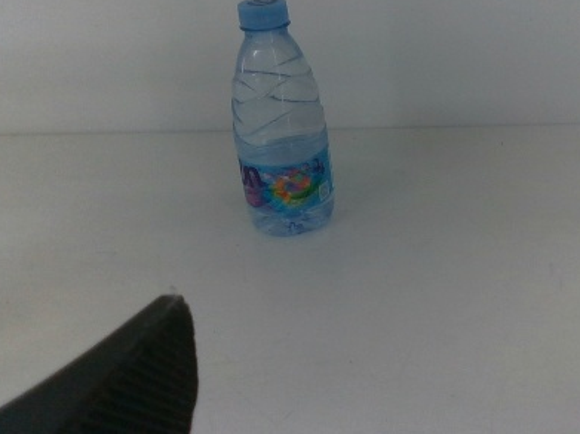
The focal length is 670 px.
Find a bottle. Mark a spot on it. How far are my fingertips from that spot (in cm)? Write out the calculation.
Where the fingertips would meet: pixel (395, 351), depth: about 11.9 cm
Bottle: pixel (279, 123), depth: about 44.8 cm
Ahead = object depth - fingertip depth = 44.8 - 11.9 = 32.9 cm
Right of the fingertips: about -5.7 cm
Down from the fingertips: about -6.4 cm
Total distance = sqrt(ahead^2 + right^2 + down^2) = sqrt(32.9^2 + (-5.7)^2 + (-6.4)^2) = 34.0 cm
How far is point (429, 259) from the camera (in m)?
0.450
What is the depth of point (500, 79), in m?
0.624
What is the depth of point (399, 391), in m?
0.344
